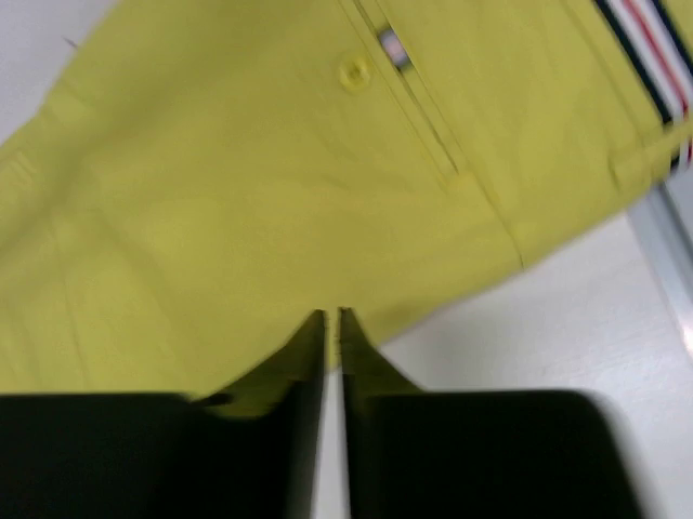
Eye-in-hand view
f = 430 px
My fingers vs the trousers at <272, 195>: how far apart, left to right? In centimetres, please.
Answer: left: 3.8 cm
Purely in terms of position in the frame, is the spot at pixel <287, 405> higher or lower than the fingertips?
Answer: lower
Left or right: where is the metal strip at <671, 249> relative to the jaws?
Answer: right
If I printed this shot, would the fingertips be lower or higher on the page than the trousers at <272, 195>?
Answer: lower
